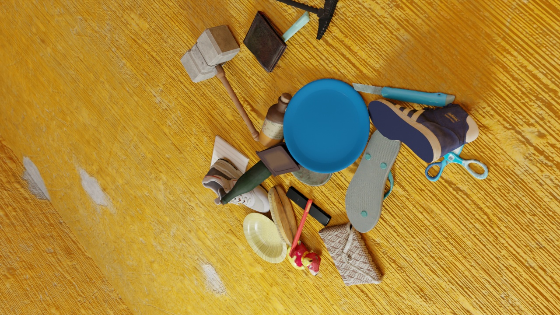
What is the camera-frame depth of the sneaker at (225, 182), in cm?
125.0
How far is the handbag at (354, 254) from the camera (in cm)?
110.1
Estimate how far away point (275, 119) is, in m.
1.024
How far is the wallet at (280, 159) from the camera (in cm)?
108.1
